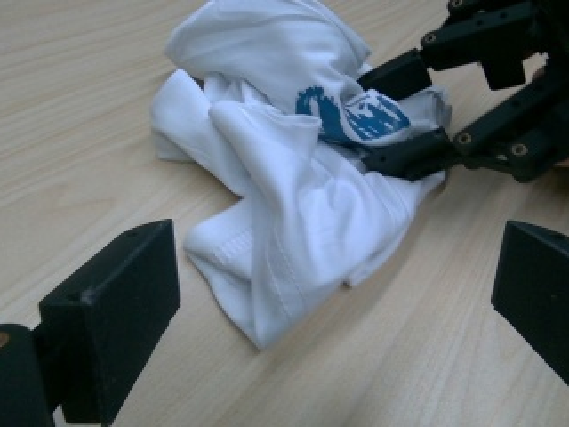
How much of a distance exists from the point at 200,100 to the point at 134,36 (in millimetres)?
124

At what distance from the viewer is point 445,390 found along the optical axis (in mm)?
136

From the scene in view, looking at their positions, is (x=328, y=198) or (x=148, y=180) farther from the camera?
(x=148, y=180)

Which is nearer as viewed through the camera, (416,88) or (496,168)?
(496,168)

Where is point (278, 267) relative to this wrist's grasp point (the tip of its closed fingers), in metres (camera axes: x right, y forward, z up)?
(-0.018, 0.025, -0.013)

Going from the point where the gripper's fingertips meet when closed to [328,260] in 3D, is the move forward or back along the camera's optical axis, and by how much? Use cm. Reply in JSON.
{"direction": "forward", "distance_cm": 2.4}

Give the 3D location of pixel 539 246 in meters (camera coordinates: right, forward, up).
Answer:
(0.052, 0.075, -0.007)

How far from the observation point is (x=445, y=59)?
0.633 ft

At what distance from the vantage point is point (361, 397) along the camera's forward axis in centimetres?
13.1

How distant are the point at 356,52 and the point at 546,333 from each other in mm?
157

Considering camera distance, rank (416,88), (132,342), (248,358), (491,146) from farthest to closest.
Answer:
(416,88) → (491,146) → (248,358) → (132,342)

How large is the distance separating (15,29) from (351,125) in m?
0.227

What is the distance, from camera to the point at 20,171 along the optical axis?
17.6 centimetres

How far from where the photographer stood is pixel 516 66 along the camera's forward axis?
0.192 meters

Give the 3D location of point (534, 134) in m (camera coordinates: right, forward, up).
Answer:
(0.098, 0.145, 0.031)

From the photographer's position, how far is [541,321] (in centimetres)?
7.7

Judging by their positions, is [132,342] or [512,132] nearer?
[132,342]

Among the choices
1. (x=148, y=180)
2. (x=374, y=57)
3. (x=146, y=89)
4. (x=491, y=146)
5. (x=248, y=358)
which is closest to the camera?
(x=248, y=358)

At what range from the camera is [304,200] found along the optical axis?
14.7 centimetres

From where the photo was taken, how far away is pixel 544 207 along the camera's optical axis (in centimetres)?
20.7

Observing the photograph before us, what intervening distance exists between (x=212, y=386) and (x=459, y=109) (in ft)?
0.766

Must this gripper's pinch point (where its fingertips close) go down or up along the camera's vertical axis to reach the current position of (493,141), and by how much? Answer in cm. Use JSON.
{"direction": "up", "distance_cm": 3.6}

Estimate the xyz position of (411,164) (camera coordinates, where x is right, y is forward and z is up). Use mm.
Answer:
(60, 178, 23)

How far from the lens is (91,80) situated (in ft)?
0.738

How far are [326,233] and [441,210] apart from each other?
0.085 metres

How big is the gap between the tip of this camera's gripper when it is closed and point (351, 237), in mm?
35

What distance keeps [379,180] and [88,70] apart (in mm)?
184
